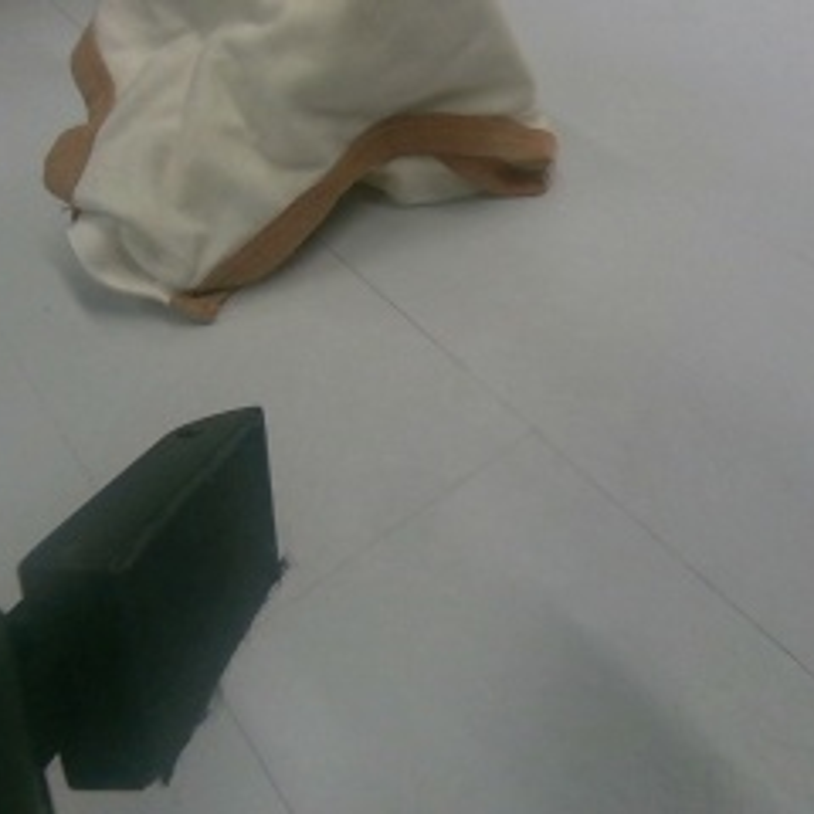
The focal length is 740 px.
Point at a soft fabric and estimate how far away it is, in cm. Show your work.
Location: (266, 100)
Endpoints: (49, 159), (551, 159)
Size in pixels = 551 - 49 = 502 px
True size ≈ 15.0 cm
Distance = focal length * true size / size in pixels = 740 * 15.0 / 502 = 22.1 cm
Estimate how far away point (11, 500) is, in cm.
17.7
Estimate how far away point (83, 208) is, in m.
0.204
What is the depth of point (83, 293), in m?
0.224
